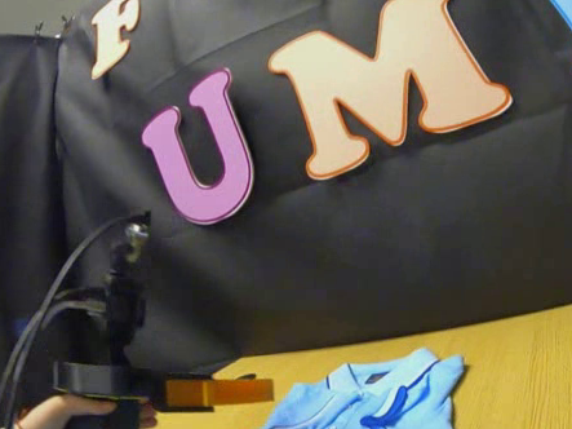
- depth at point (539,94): 0.537 m
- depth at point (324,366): 0.654 m
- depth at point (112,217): 0.984 m
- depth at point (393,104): 0.661 m
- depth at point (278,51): 0.764 m
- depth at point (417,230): 0.651 m
